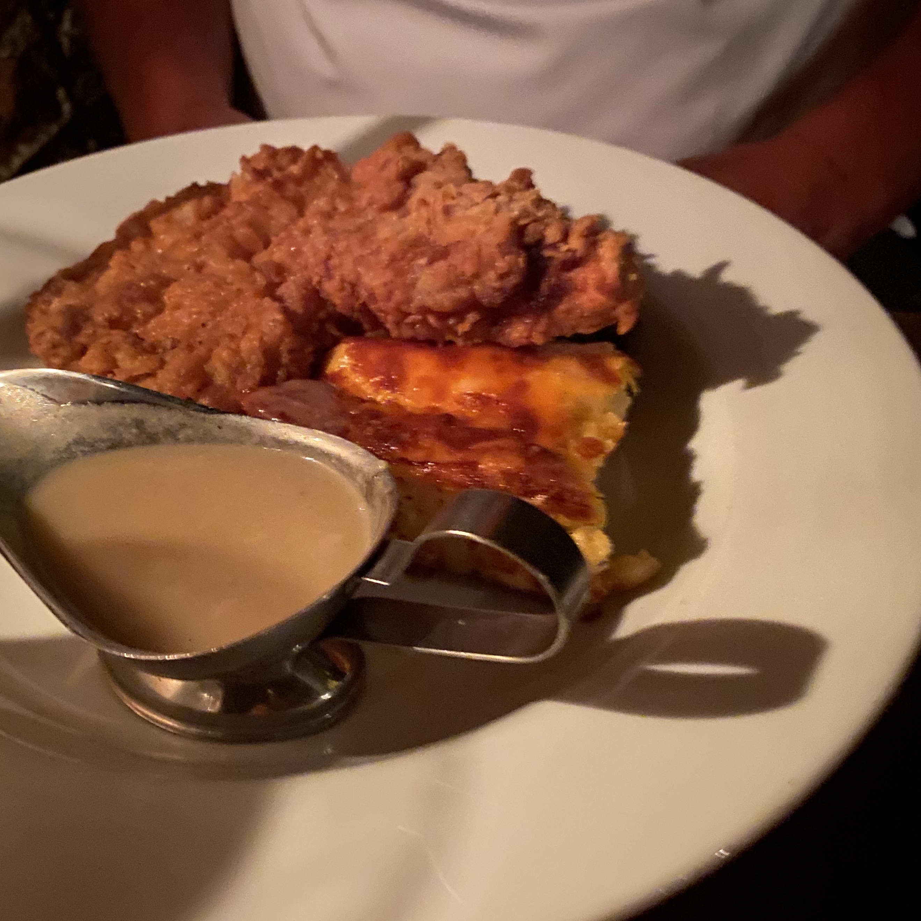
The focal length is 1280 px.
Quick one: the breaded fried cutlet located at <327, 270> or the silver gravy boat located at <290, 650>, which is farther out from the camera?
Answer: breaded fried cutlet
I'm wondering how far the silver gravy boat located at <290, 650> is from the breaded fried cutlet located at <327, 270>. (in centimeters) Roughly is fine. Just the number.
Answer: 13
